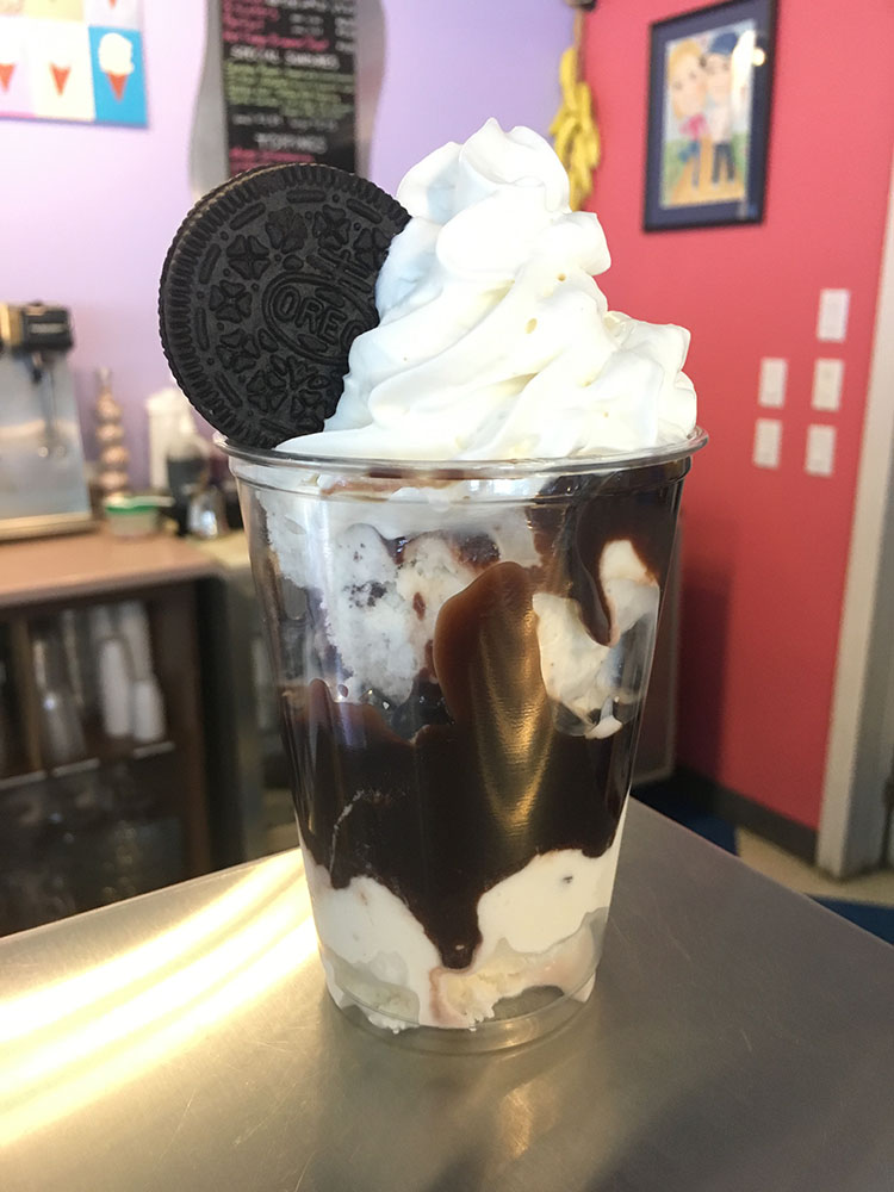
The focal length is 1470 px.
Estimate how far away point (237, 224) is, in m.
0.23
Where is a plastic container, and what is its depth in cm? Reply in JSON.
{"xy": [460, 719], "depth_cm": 22.0}
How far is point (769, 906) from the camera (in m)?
0.28
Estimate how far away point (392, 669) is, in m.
0.22
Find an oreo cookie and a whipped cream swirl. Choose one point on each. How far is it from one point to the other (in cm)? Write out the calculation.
Oreo cookie: at (273, 296), depth ~ 23.3 cm
Whipped cream swirl: at (501, 327), depth ~ 23.1 cm
Gap across the image ~ 3.6 cm
Depth gap = 23.3 - 23.1 = 0.2 cm
Distance = sqrt(gap across the image**2 + depth gap**2) = sqrt(3.6**2 + 0.2**2) = 3.6 cm
